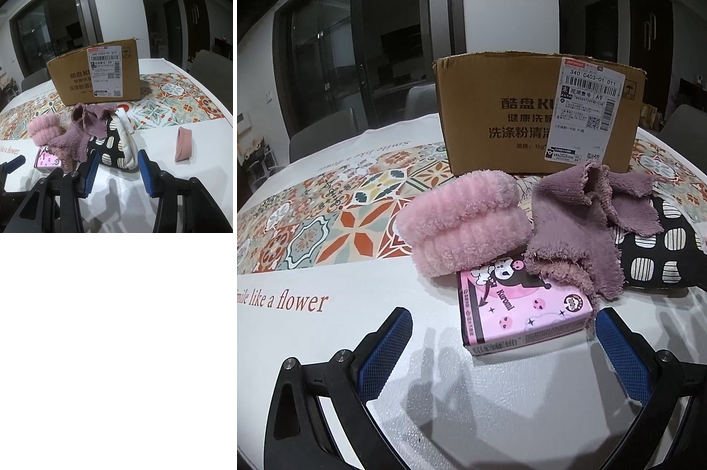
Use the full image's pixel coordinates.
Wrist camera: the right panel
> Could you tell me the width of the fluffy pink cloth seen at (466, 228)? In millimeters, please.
52 mm.
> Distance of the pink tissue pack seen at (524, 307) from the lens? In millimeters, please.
113 mm.
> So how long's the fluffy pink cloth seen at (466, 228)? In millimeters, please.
77 mm.
